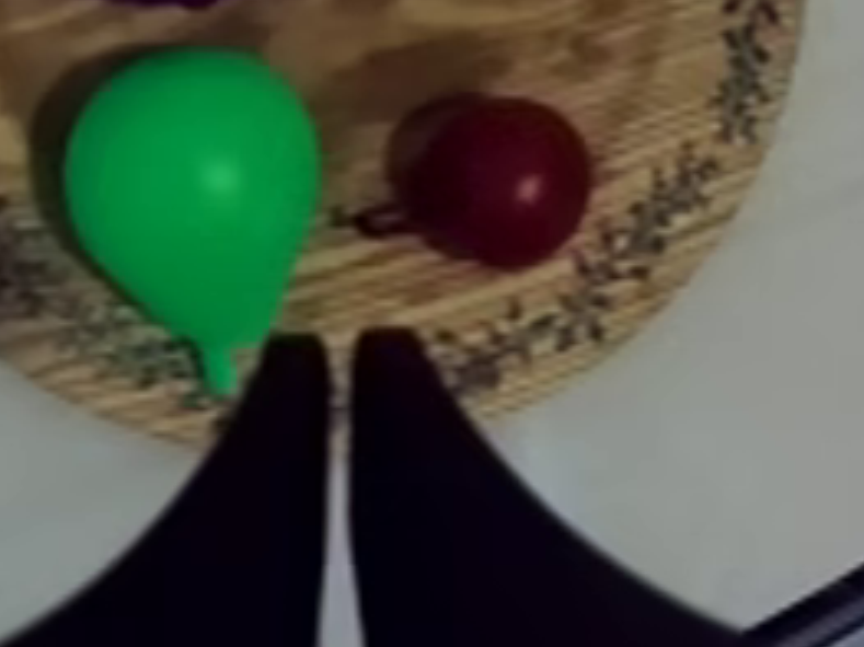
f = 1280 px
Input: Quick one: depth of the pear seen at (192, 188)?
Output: 33.0 centimetres
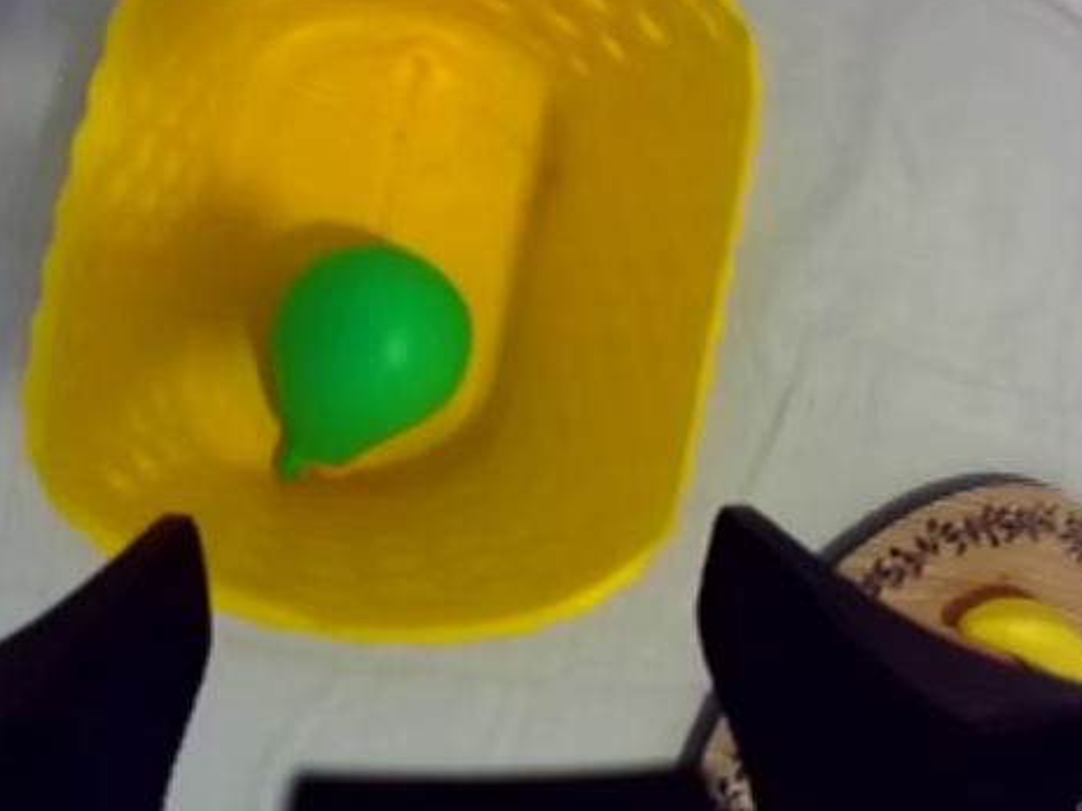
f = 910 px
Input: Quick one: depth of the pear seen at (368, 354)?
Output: 29.2 centimetres
